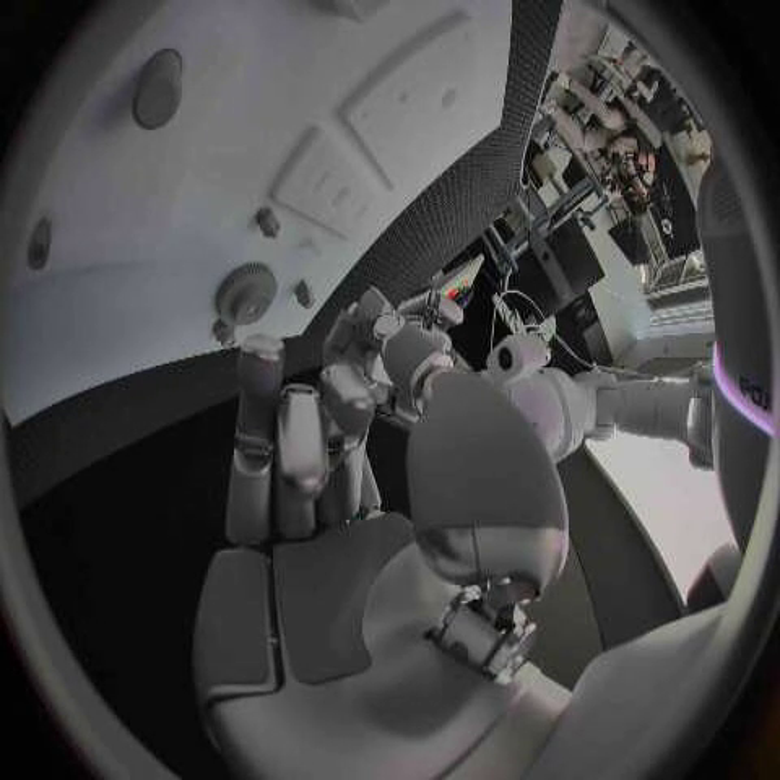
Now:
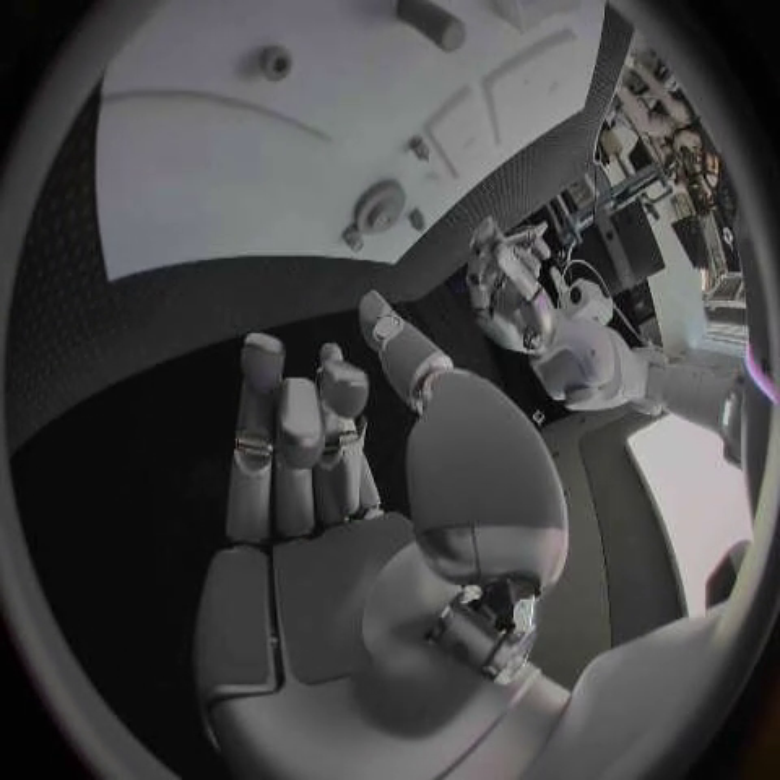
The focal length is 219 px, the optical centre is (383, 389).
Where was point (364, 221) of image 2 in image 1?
[229, 316]
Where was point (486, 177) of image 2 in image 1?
[389, 227]
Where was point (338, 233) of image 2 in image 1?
[209, 330]
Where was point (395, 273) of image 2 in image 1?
[307, 343]
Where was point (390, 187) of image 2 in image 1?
[250, 272]
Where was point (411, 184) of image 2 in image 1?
[280, 259]
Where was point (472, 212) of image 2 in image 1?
[383, 265]
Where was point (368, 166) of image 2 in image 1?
[211, 260]
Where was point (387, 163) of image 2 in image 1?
[236, 248]
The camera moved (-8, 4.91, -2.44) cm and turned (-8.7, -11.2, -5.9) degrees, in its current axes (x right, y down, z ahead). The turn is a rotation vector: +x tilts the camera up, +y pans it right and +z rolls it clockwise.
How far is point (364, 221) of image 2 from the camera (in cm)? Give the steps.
Match in image 1: (229, 316)
Lens distortion: too large to triangulate
Depth ≈ 20.6 cm
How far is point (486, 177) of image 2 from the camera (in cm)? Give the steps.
Match in image 1: (389, 227)
Lens distortion: too large to triangulate
Depth ≈ 25.1 cm
